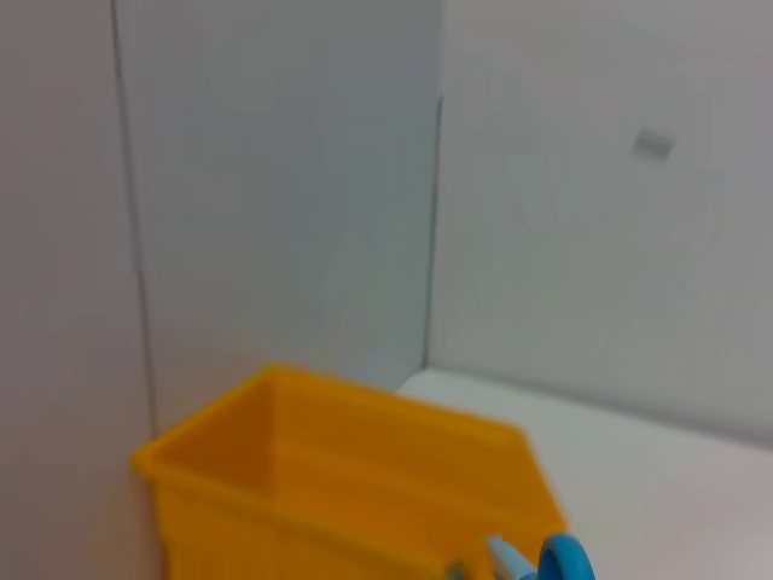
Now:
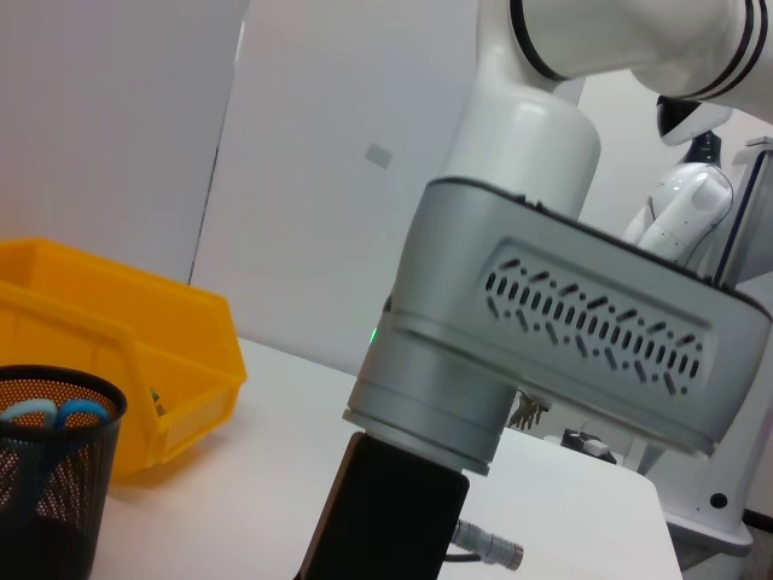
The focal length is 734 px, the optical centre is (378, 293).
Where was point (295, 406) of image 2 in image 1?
[604, 505]
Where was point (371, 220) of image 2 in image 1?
[652, 228]
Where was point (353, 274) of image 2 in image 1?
[634, 299]
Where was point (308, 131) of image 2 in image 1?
[549, 127]
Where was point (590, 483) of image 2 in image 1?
out of view
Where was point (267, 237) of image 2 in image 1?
[513, 266]
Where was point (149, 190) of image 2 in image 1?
[374, 252]
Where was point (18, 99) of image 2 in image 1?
[221, 225]
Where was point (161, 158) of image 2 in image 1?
[381, 211]
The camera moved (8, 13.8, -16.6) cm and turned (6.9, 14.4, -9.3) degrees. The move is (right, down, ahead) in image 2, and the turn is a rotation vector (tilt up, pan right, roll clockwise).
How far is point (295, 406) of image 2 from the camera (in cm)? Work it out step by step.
Match in image 1: (604, 505)
Lens distortion: small
Corrected for the turn = (604, 505) rotated by (-6.9, -14.4, 9.3) degrees = (375, 614)
Parallax in y = 614 - 406 = 208 px
Pixels from centre = 614 - 293 = 321 px
Depth = (focal length * move down - pixels from centre * move ahead) / parallax = (734 * 13.8 - 321 * (-16.6)) / 208 = (10129.2 - (-5328.6)) / 208 = 15457.8 / 208 = 74.3 cm
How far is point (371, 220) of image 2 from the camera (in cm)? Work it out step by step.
Match in image 1: (652, 228)
Lens distortion: small
Corrected for the turn = (652, 228) rotated by (-6.9, -14.4, 9.3) degrees = (456, 346)
Parallax in y = 346 - 220 = 126 px
Pixels from centre = 346 - 293 = 53 px
Depth = (focal length * move down - pixels from centre * move ahead) / parallax = (734 * 13.8 - 53 * (-16.6)) / 126 = (10129.2 - (-879.8)) / 126 = 11009 / 126 = 87.4 cm
